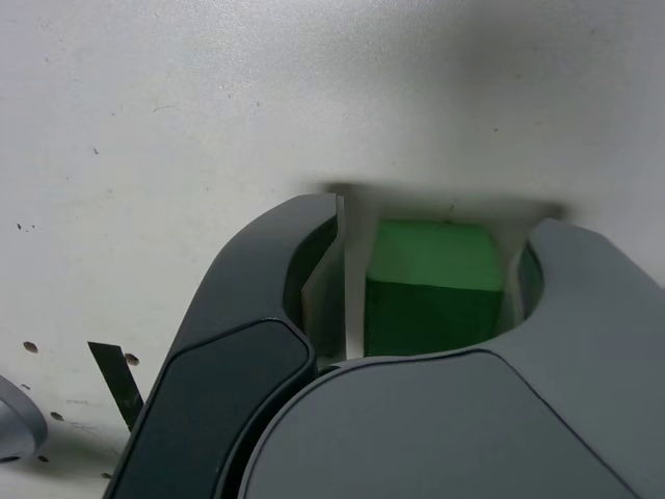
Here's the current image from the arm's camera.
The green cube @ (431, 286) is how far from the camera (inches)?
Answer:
4.3 in.
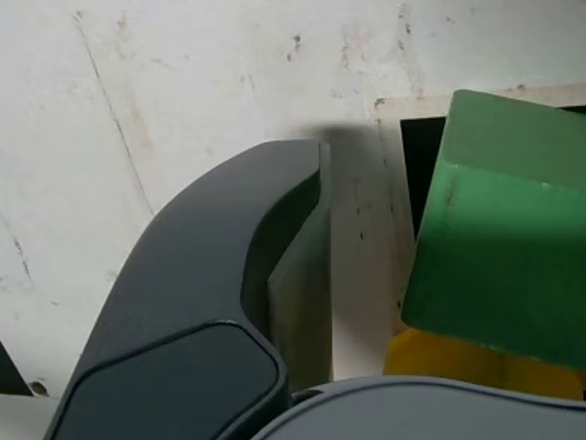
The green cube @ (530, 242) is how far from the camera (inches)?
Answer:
4.0 in.
